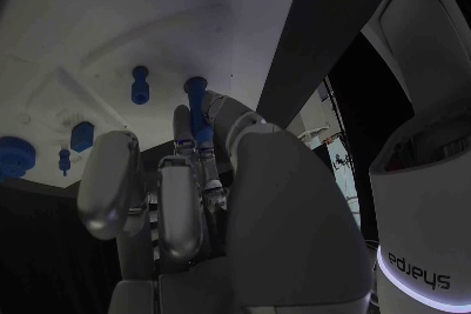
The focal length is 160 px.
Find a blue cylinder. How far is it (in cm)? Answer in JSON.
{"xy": [140, 88], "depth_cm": 9.1}
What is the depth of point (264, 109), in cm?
25.7
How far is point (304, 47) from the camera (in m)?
0.145
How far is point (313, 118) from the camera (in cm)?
151.2
